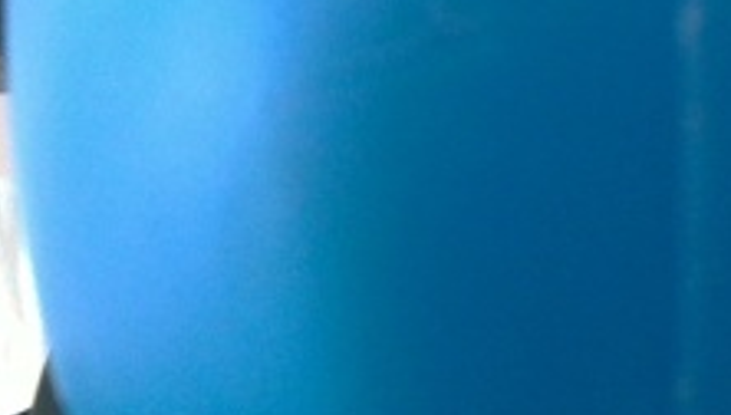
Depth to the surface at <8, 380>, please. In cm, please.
37.8 centimeters
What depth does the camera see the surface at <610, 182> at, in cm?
4.6 centimeters
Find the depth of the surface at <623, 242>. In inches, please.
1.8 inches
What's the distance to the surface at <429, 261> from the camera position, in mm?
48 millimeters
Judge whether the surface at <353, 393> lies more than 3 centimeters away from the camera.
Yes
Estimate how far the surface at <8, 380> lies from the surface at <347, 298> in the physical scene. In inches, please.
15.0 inches
